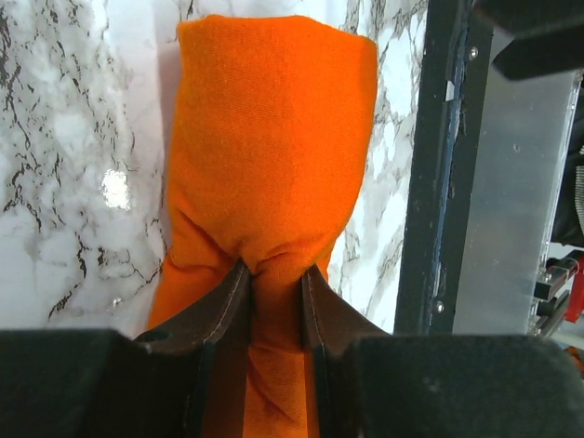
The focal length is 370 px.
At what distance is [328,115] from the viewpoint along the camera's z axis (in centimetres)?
11.4

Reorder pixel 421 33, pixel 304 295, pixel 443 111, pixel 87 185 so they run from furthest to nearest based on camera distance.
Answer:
pixel 443 111 > pixel 421 33 > pixel 87 185 > pixel 304 295

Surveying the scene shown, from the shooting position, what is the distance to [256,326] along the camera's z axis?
12.9 cm

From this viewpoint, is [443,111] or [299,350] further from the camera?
[443,111]

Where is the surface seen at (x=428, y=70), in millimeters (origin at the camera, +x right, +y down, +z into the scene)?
(105, -115, 280)

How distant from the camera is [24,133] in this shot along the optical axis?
11.4 cm

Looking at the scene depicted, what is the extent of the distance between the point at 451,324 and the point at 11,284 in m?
0.401

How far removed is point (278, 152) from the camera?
112 millimetres

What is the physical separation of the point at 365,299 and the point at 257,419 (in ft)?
0.514

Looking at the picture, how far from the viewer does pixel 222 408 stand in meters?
0.084

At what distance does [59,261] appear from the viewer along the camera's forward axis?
0.417 feet

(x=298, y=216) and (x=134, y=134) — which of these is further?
(x=134, y=134)

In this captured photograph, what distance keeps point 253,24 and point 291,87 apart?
0.069 feet

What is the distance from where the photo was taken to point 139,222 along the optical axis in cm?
14.4

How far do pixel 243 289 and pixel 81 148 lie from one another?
7.5 centimetres

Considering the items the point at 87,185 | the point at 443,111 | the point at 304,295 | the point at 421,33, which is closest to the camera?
the point at 304,295

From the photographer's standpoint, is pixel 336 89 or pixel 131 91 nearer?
pixel 336 89

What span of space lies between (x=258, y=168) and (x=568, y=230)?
1099 mm

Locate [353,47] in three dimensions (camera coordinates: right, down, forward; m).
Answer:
(0.020, -0.055, 0.116)

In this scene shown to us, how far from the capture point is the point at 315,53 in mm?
109

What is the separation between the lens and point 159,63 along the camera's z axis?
0.140 meters

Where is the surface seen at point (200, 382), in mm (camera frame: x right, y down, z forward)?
(-17, 30, 66)

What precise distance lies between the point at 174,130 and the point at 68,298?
0.072 meters
